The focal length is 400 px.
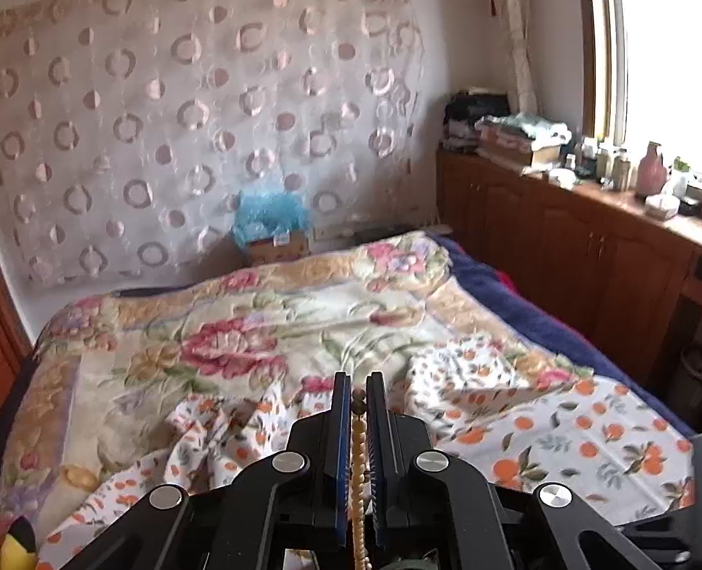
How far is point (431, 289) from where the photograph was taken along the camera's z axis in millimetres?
1222

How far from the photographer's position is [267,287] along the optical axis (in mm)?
1259

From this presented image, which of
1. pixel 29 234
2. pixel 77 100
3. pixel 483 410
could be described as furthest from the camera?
pixel 29 234

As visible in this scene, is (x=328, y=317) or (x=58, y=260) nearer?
(x=328, y=317)

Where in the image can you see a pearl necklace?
(360, 492)

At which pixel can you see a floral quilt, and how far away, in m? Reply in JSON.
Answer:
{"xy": [244, 338], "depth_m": 1.042}

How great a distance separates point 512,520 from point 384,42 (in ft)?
6.99

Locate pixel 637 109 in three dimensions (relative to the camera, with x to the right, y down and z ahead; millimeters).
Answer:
(1364, -843, 1385)

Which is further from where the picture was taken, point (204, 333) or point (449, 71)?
point (449, 71)

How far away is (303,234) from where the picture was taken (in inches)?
73.54

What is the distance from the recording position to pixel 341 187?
6.644ft

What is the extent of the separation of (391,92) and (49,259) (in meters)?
1.97

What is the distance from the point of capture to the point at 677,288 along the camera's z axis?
0.98 metres

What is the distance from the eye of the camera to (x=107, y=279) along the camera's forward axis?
69.57 inches

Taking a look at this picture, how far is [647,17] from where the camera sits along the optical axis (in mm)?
1105

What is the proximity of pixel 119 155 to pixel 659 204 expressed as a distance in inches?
87.88

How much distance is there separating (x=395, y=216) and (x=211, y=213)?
1000 mm

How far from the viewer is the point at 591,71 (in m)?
1.42

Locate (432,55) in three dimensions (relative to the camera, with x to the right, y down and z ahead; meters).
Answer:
(0.440, -1.259, 1.876)
